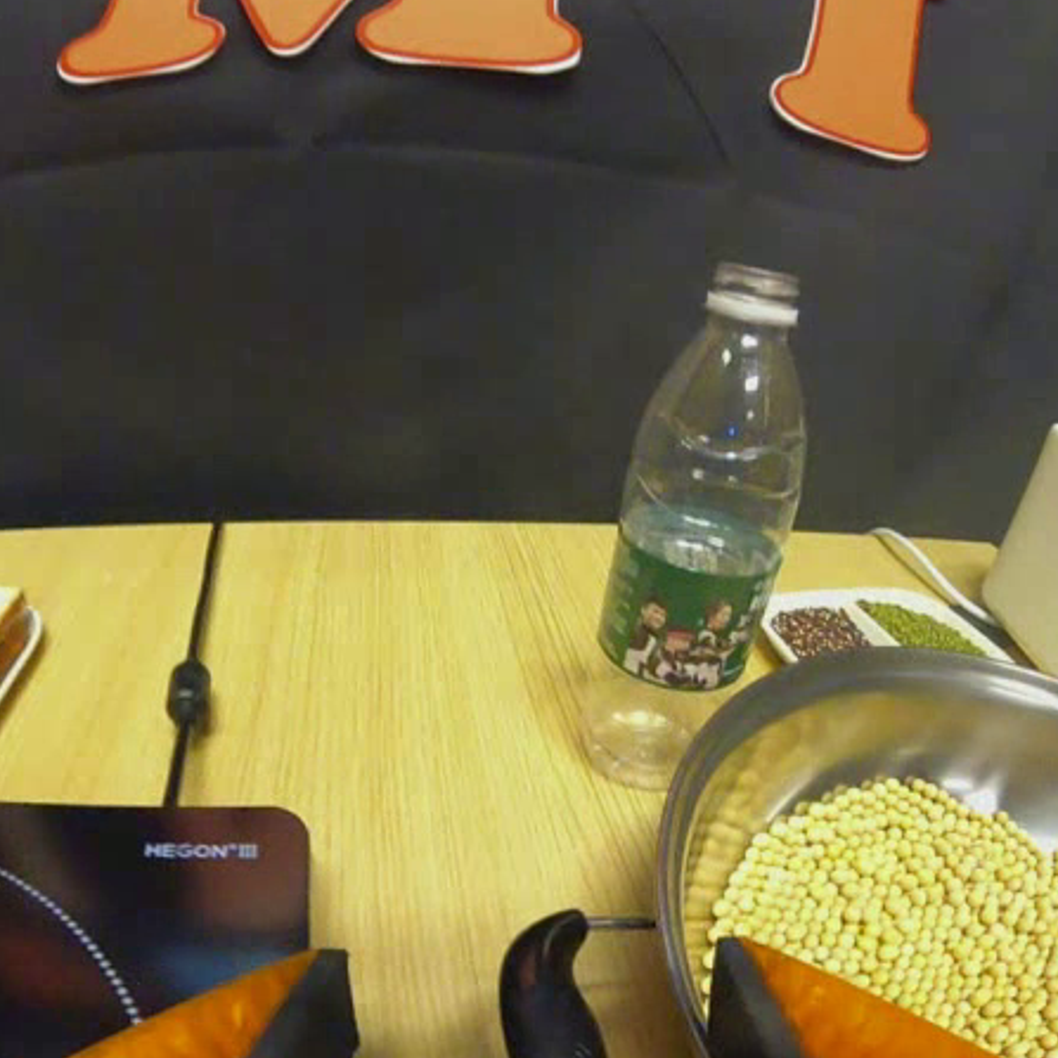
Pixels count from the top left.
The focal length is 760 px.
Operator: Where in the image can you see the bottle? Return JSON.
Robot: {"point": [701, 519]}
